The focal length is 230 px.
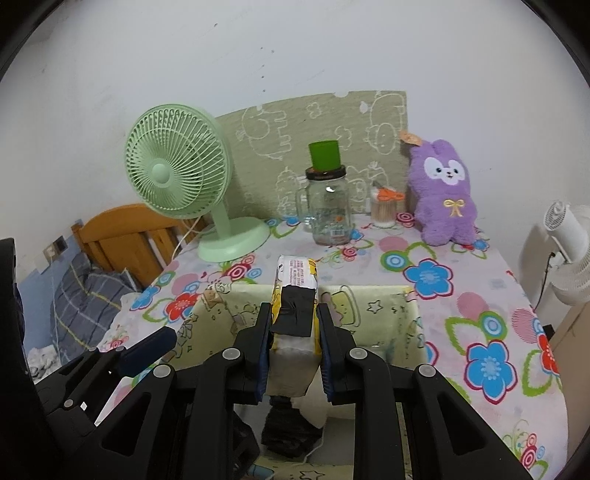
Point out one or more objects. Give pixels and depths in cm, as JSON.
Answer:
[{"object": "box", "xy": [369, 307], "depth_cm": 18.4}, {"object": "purple plush rabbit", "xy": [444, 192], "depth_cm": 33.2}, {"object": "cartoon-printed tissue pack", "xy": [295, 281], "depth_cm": 12.3}]

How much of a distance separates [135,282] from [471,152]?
1260 millimetres

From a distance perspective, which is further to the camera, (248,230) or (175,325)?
(248,230)

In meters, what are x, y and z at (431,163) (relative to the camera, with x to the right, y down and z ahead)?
(0.263, -0.170, 0.350)

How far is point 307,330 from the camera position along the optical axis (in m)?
0.096

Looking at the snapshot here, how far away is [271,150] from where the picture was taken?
0.485 metres

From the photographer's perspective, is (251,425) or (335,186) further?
(335,186)

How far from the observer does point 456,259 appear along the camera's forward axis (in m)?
0.319

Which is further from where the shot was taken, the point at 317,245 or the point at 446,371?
the point at 317,245

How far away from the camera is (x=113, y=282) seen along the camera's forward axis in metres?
0.734

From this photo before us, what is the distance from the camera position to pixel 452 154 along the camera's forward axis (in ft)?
1.138

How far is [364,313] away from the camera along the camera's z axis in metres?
0.189

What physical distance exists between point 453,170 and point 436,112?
14.6 cm

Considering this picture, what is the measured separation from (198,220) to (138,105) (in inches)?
16.68

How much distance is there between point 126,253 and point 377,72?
1048 millimetres

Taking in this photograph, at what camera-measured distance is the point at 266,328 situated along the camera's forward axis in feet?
0.318

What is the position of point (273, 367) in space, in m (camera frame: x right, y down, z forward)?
(-0.009, 0.052, 0.094)

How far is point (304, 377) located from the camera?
9.8cm
